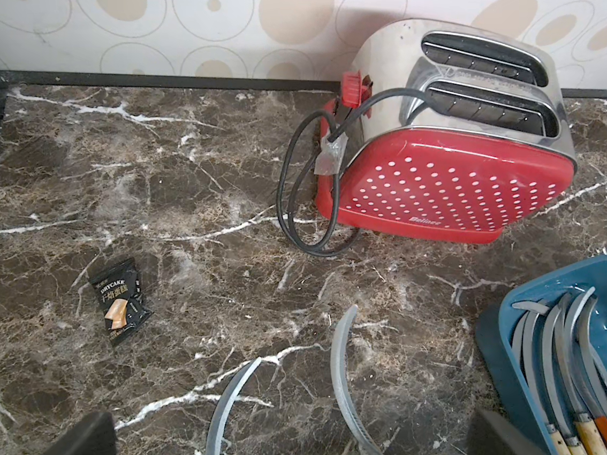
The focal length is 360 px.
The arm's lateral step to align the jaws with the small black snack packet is 0.198 m to the left.
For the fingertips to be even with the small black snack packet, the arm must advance 0.272 m.
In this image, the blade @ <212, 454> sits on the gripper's left.
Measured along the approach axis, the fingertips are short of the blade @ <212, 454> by 0.178 m.
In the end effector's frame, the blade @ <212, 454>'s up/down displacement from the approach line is 0.287 m down.
